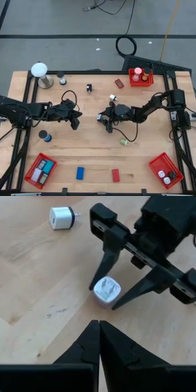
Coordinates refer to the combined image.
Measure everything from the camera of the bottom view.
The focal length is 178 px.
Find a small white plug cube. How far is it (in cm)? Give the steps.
Position in the image: (107, 292)
Endpoints: (98, 301), (116, 281)
Size in pixels = √((116 - 98)² + (301 - 281)²) = 27 px
Real size ≈ 3.4 cm
Distance from the camera = focal length × real size / size in pixels = 178 × 3.4 / 27 = 22.4 cm
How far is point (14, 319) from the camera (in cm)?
20.6
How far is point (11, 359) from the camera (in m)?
0.185
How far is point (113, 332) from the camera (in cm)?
8.7
